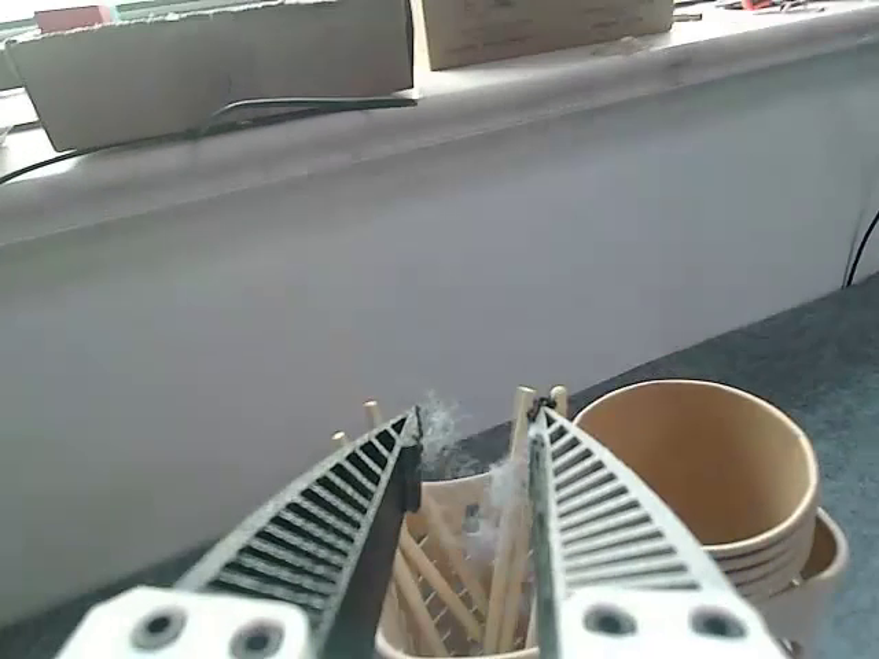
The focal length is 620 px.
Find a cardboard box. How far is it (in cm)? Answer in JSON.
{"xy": [114, 83], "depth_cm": 28.3}
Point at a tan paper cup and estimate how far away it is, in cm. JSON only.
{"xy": [728, 460], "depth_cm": 22.3}
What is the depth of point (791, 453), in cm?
19.3
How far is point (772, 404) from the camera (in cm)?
48.5
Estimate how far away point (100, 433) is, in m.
0.376
